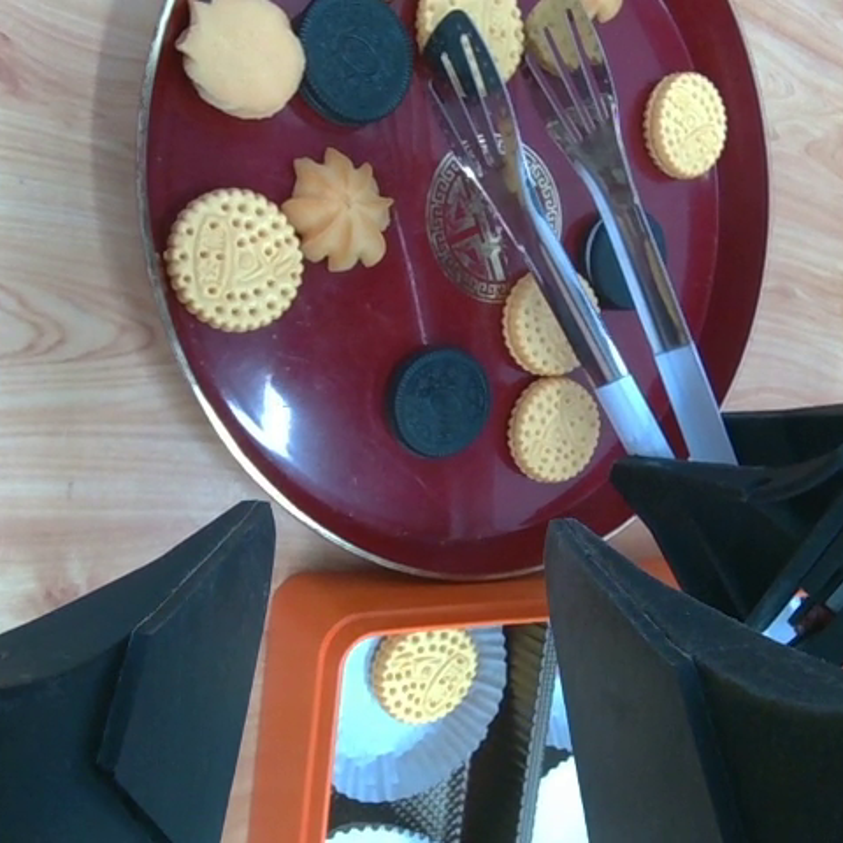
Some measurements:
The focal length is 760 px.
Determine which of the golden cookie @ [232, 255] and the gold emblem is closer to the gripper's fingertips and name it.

the golden cookie

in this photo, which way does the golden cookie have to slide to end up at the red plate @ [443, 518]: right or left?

right

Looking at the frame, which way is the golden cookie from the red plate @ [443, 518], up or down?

up

